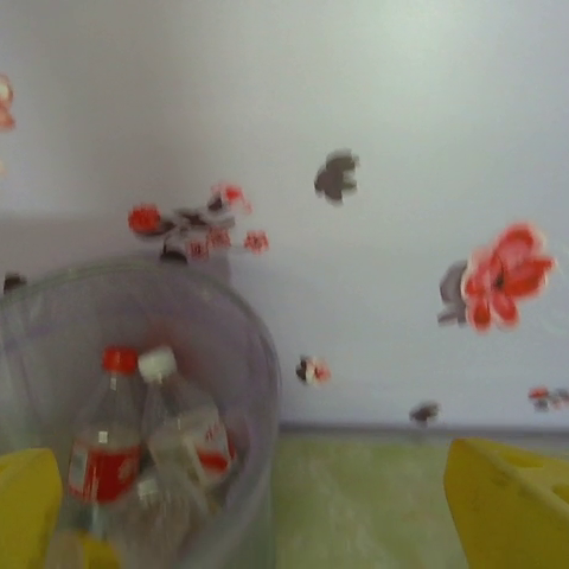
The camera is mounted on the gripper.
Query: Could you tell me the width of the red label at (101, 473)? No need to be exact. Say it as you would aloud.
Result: six centimetres
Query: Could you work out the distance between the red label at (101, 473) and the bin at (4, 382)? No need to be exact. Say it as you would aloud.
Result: eleven centimetres
